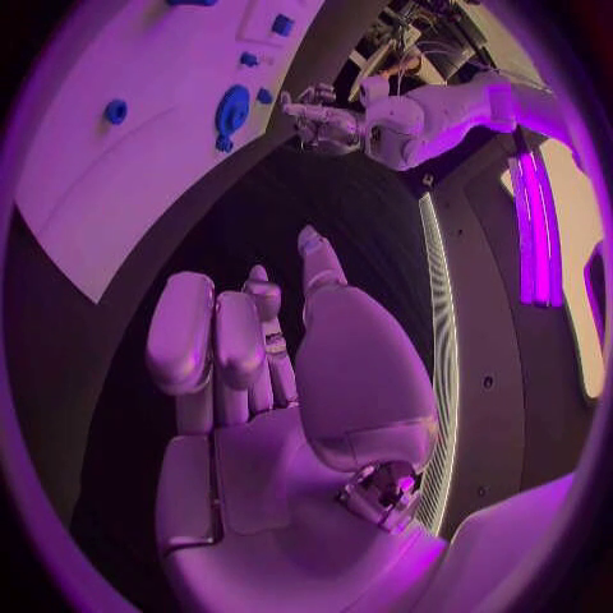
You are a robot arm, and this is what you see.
Q1. Depth order question: does the point at column 365, row 254 come after the point at column 174, row 147 going away from the camera? Write 1 for yes and 0 for no.
A1. 1

Q2. Depth order question: does the point at column 418, row 310 come after the point at column 310, row 197 going away from the camera? Write 1 for yes and 0 for no.
A2. 1

Q3. Depth order question: does the point at column 433, row 282 come after the point at column 369, row 217 going away from the camera? Write 1 for yes and 0 for no.
A3. 1

Q4. what is distance of the point at column 446, row 318 to the camera
(Unit: inches)
A4. 50.2 inches

Q5. The point at column 365, row 254 is how far from the point at column 310, row 197? (Unit: inches)
A5. 17.7 inches

